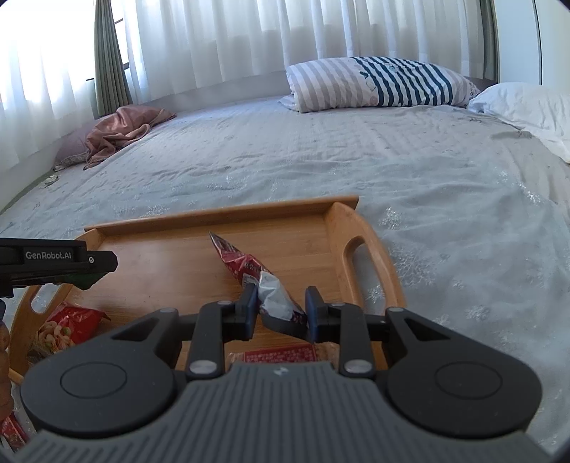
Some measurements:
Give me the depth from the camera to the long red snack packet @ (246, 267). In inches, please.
6.5 inches

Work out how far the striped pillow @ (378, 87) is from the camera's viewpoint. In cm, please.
88.0 centimeters

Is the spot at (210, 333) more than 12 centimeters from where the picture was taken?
no

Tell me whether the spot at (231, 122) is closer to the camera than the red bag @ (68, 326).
no

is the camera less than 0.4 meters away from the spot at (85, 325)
yes

